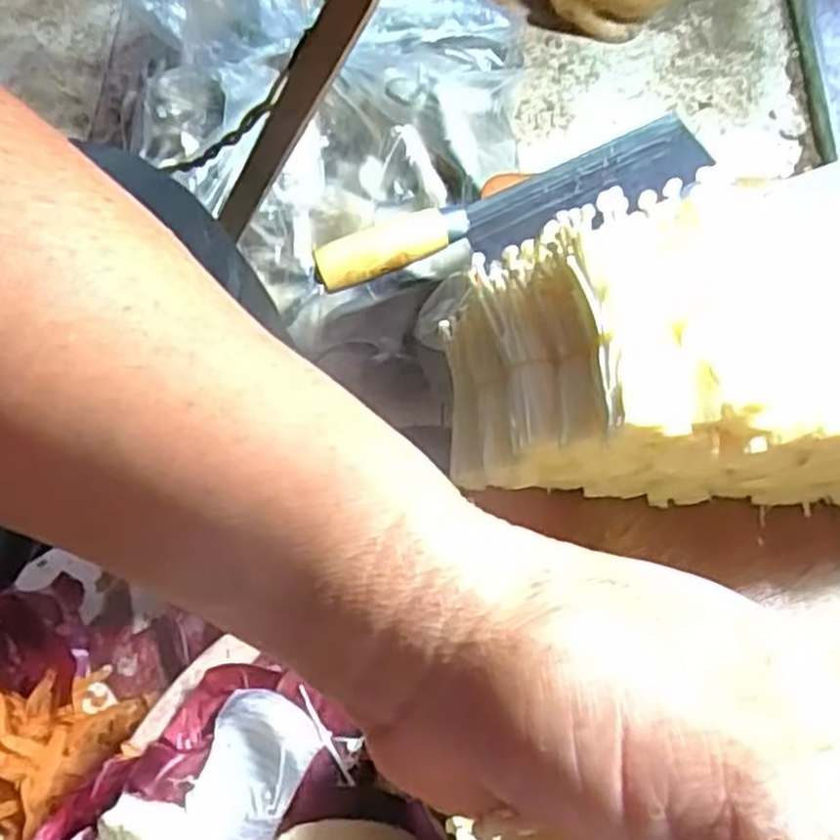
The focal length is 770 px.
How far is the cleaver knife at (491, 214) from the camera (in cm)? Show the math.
Opposite edges: (323, 283), (699, 143)
True size across the line of sight ≈ 25.9 cm
Size in the image = √((699 - 323)² + (283 - 143)²) = 401 px
Depth = focal length · true size / size in the image = 770 · 25.9 / 401 = 49.7 cm
